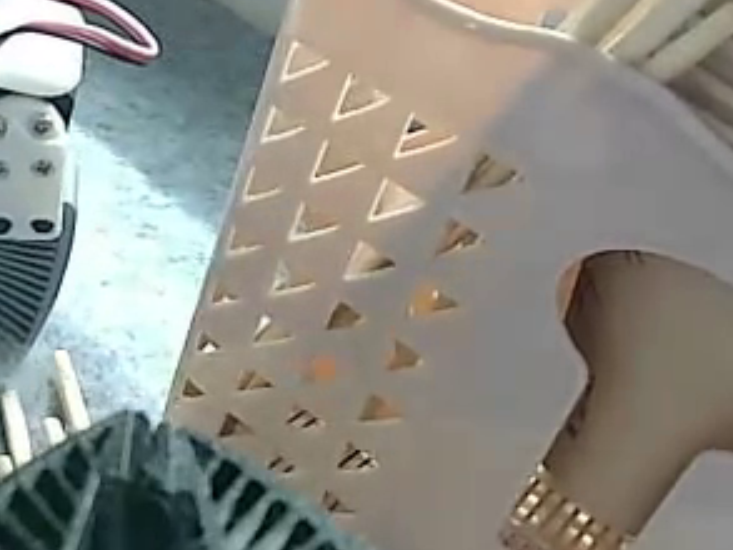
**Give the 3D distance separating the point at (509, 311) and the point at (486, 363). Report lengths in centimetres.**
~1.3 centimetres

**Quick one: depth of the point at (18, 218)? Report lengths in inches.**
Roughly 10.0 inches from the viewpoint.

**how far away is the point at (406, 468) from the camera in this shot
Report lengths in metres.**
Close to 0.254 metres.

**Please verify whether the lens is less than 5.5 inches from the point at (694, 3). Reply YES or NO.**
NO.

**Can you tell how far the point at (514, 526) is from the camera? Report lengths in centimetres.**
The camera is 24.7 centimetres from the point at (514, 526).

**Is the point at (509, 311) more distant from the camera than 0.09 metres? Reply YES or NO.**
YES.

